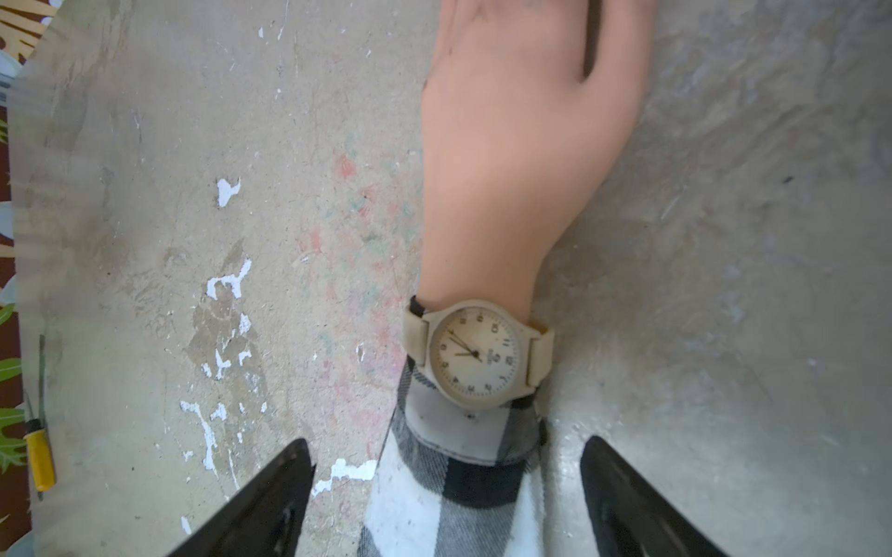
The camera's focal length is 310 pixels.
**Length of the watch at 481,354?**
4.9 cm

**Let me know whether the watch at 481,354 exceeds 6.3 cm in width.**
Nope

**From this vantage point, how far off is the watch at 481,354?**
10.1 cm

